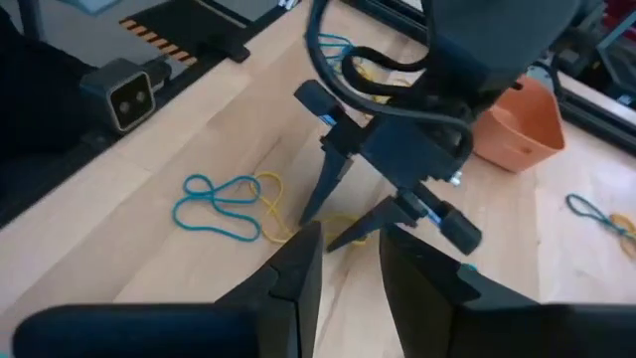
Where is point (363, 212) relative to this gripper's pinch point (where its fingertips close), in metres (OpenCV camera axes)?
(0.033, 0.011, 0.206)

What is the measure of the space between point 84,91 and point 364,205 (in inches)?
10.02

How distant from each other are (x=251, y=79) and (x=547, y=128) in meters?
0.392

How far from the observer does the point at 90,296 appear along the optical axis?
212 mm

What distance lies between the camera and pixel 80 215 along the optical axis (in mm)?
238

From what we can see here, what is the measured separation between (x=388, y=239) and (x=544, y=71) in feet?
2.048

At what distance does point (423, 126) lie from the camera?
19.8 cm

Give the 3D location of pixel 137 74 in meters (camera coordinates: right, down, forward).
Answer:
(-0.150, -0.089, 0.264)

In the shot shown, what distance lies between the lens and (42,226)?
227 millimetres

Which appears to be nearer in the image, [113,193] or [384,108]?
[384,108]

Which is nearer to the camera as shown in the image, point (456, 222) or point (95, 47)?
point (456, 222)

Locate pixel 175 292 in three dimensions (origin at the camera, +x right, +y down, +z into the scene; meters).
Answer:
(-0.102, 0.079, 0.228)

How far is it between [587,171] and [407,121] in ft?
1.476

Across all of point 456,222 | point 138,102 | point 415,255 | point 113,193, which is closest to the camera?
point 415,255

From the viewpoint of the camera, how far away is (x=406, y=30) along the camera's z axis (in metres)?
0.553

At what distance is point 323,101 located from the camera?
24.6 centimetres

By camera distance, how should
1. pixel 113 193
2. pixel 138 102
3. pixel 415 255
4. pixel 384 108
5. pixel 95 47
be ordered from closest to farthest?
pixel 415 255 → pixel 384 108 → pixel 113 193 → pixel 138 102 → pixel 95 47

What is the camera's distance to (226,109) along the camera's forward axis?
339mm

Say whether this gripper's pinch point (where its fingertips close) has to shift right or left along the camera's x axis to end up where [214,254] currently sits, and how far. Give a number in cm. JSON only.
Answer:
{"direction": "left", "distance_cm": 9.3}

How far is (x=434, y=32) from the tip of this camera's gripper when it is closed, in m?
0.130

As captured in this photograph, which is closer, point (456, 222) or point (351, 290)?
point (456, 222)

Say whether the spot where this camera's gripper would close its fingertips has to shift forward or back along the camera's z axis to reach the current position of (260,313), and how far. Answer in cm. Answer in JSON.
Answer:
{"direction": "back", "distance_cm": 7.0}

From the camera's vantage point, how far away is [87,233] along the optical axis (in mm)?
233

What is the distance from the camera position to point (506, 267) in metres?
0.329

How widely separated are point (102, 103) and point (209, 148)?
0.296 feet

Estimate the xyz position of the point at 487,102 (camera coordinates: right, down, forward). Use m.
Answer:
(0.117, -0.055, 0.222)

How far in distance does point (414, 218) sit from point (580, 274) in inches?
10.07
